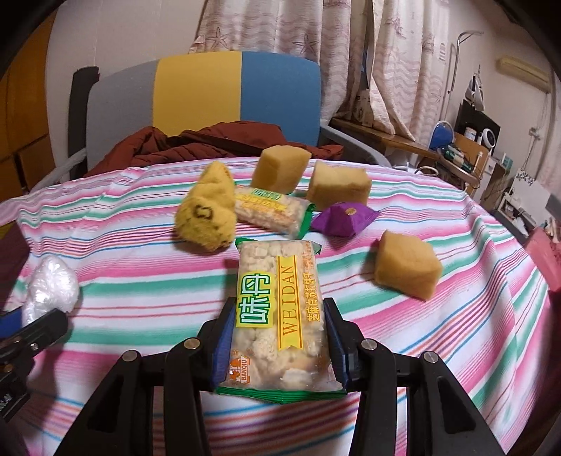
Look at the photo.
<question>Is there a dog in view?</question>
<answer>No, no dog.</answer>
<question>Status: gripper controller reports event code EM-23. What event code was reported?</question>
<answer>The reported event code is EM-23.</answer>
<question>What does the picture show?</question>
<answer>A black gripper faces a clear packet on a striped cloth, with other small items behind it and a room in the background.</answer>
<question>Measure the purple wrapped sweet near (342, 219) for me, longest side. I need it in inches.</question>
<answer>That's around 2.4 inches.</answer>
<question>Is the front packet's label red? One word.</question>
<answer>Yellow</answer>
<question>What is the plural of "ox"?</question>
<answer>Oxen</answer>
